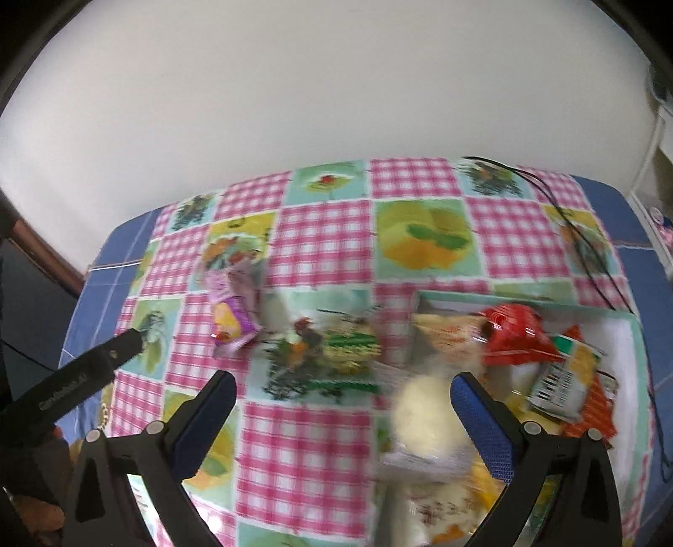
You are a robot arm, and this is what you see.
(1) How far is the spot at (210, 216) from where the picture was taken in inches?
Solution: 14.4
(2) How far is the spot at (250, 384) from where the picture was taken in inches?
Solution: 9.2
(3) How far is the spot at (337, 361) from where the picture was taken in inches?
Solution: 8.1
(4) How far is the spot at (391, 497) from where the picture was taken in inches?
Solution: 5.6
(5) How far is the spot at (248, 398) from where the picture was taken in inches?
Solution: 9.0
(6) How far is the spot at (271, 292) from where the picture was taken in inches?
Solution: 11.0
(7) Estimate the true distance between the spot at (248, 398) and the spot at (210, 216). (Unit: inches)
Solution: 11.6
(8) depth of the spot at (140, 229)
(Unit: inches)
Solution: 17.0
